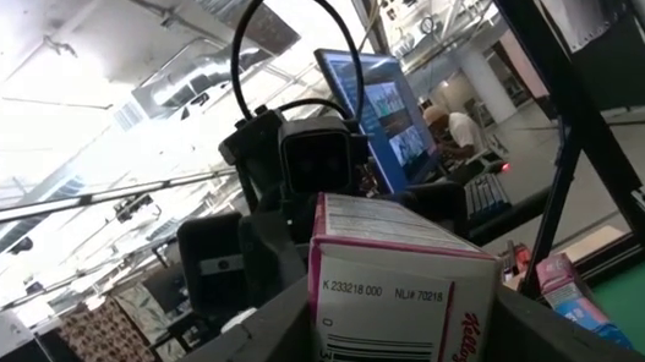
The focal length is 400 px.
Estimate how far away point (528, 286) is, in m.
0.64
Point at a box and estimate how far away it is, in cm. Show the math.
Pixel: (403, 280)
Opposite edges: (312, 314), (486, 325)
Apparent size = √((486 - 312)² + (325 - 314)²) = 174 px
Real size ≈ 3.6 cm
Depth = focal length × real size / apparent size = 400 × 3.6 / 174 = 8.3 cm
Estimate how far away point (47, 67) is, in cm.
295.6
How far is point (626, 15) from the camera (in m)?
3.48
